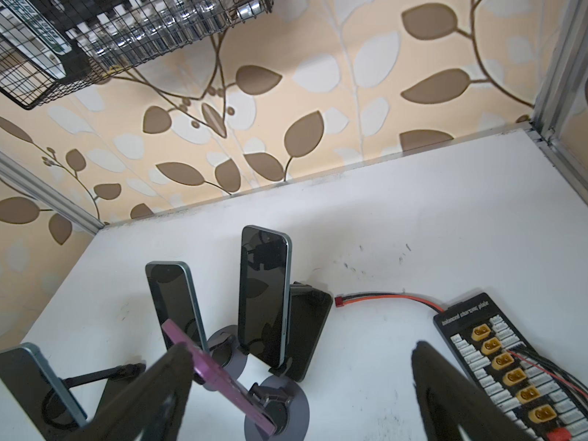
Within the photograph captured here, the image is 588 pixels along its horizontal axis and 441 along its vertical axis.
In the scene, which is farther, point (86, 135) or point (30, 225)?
point (30, 225)

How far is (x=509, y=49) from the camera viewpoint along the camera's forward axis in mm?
374

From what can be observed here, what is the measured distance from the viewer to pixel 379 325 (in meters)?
0.326

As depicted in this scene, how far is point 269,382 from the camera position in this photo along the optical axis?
337 mm

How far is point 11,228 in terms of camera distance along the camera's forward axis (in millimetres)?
647

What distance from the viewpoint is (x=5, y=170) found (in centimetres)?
63.9

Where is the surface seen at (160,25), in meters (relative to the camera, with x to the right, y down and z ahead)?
(-0.141, -0.191, 0.258)

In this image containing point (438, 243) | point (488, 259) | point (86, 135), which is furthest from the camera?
point (86, 135)

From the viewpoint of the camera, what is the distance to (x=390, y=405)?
0.274 metres

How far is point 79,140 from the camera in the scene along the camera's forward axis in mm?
593

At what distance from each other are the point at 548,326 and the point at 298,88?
46.6 centimetres

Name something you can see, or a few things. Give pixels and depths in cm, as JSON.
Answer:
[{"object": "black charging board", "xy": [513, 363], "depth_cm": 24.3}]

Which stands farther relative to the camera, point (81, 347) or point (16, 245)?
point (16, 245)

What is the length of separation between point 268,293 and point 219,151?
397 millimetres

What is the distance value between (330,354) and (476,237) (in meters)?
0.251

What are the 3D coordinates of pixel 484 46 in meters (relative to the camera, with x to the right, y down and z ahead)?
(0.299, -0.254, 0.376)

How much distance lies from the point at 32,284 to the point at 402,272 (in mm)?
908

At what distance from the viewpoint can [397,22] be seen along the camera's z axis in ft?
1.210
